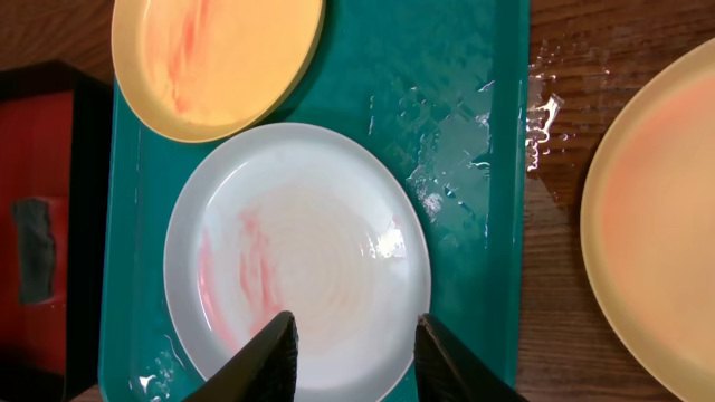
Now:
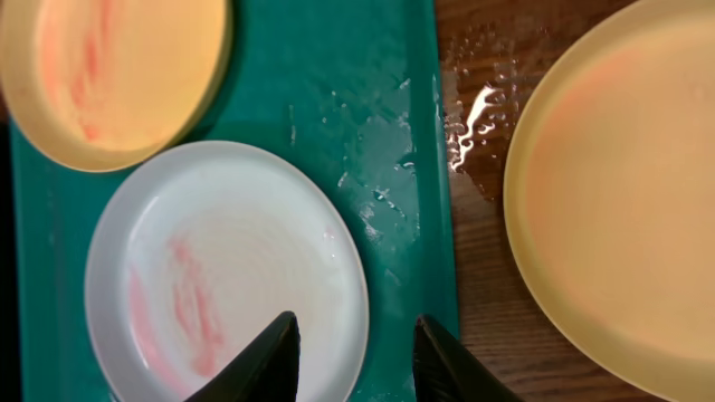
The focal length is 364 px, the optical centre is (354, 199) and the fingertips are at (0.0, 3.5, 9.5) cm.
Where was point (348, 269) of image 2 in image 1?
[412, 259]
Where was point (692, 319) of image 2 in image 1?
out of view
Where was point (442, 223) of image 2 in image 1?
[513, 226]
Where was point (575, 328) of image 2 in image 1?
[643, 348]
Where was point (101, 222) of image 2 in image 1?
[185, 187]
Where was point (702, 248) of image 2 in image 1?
out of view
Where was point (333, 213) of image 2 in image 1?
[405, 204]
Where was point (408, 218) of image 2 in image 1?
[476, 217]
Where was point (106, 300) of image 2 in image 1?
[180, 261]
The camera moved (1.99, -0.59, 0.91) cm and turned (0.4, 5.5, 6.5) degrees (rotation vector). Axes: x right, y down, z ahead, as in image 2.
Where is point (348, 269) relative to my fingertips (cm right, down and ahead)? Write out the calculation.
Same point in image 1: (412, 259)
Lens distortion: small
With the camera's turn undone = (412, 259) rotated by (-0.4, -5.5, -6.5) degrees = (383, 256)
Disparity in x = 383 - 348 = 35 px
Pixels from centre = 383 - 354 = 29 px
Depth = (focal length * move right - pixels from centre * move ahead) / disparity = (364 * 1.99 - 29 * 0.91) / 35 = (724.36 - 26.39) / 35 = 697.97 / 35 = 19.9 cm
Right of the camera = (x - centre x) * depth / focal length = (348 - 354) * 19.9 / 364 = -0.3 cm
Down from the camera = (y - centre y) * depth / focal length = (269 - 199) * 19.9 / 364 = 3.8 cm
From the fingertips = (right, down, depth) - fingertips = (-0.3, 3.8, 19.9) - (0.0, 3.5, 9.5) = (-0.3, 0.3, 10.4) cm
Would the fingertips close on that exact spot? no
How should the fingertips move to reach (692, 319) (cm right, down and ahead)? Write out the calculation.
Same point in image 1: out of view, so can't triangulate
Depth by eye: about 17.0 cm
Right of the camera: about 16.0 cm
Down from the camera: about 5.7 cm
From the fingertips = (right, down, depth) - fingertips = (16.0, 5.7, 17.0) - (0.0, 3.5, 9.5) = (16.0, 2.2, 7.5) cm
Would the fingertips close on that exact spot? no
